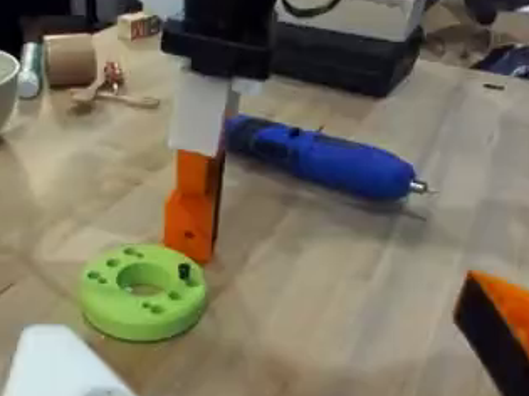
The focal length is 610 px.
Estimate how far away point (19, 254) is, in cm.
47.7
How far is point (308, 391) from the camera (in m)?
0.374
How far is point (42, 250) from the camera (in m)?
0.482
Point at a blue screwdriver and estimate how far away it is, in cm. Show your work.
Location: (358, 168)
Endpoints: (318, 184), (333, 137)
Span in pixels = sqrt((333 - 318)^2 + (184 - 137)^2) = 49 px
Physical span ≈ 4.4 cm
Distance = focal length * physical span / span in pixels = 610 * 4.4 / 49 = 54.8 cm
